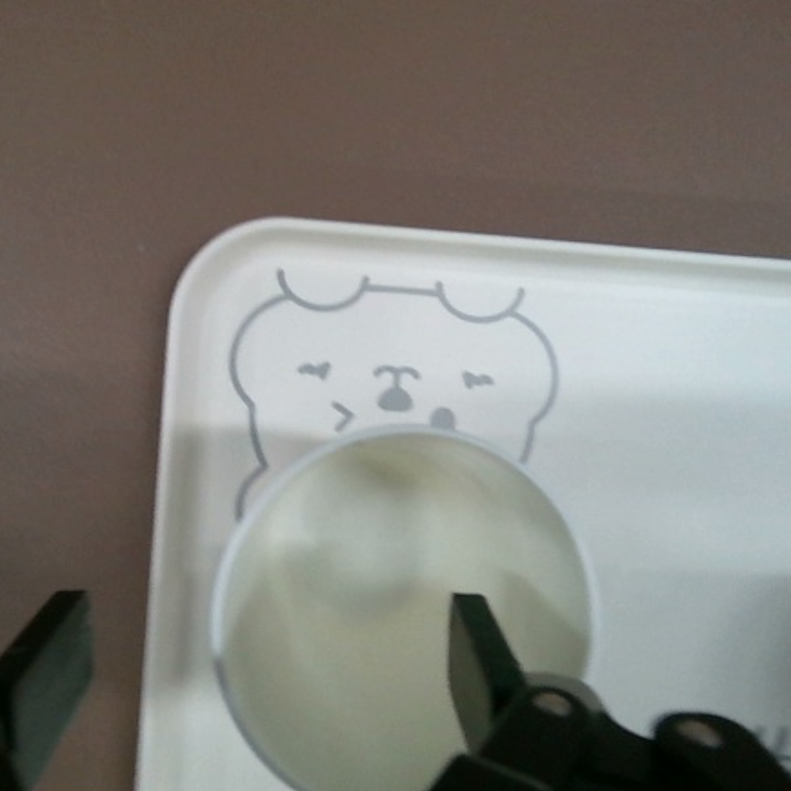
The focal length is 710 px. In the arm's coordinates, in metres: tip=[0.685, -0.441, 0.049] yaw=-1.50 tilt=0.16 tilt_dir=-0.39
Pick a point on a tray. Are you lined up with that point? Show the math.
Tray: pixel (693, 400)
Where the gripper would land: (268, 639)
Offset right in the picture ≈ 0.136 m
Offset up in the picture ≈ 0.055 m
Picture right, in the arm's axes = (cos(yaw), sin(yaw)) = (cos(-1.50), sin(-1.50)) = (0.071, -0.997)
Picture up, in the arm's axes = (-sin(yaw), cos(yaw)) = (0.997, 0.071)
Move = offset right × picture right + offset up × picture up = 0.136 × (0.071, -0.997) + 0.055 × (0.997, 0.071) = (0.064, -0.132) m
Goal = tip + move = (0.685, -0.441) + (0.064, -0.132) = (0.749, -0.573) m
Distance to move = √(0.064² + (-0.132)²) = 0.147 m
Lined up (within 0.02 m)? 0.147 ≥ 0.02, so no
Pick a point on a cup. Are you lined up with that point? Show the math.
Cup: pixel (350, 555)
Where the gripper would land: (268, 639)
Offset right in the picture ≈ 0.024 m
Offset up in the picture ≈ 0.010 m
Picture right, in the arm's axes = (cos(yaw), sin(yaw)) = (cos(-1.50), sin(-1.50)) = (0.071, -0.997)
Picture up, in the arm's axes = (-sin(yaw), cos(yaw)) = (0.997, 0.071)
Move = offset right × picture right + offset up × picture up = 0.024 × (0.071, -0.997) + 0.010 × (0.997, 0.071) = (0.012, -0.023) m
Goal = tip + move = (0.685, -0.441) + (0.012, -0.023) = (0.697, -0.464) m
Distance to move = √(0.012² + (-0.023)²) = 0.026 m
Lined up (within 0.02 m)? 0.026 ≥ 0.02, so no
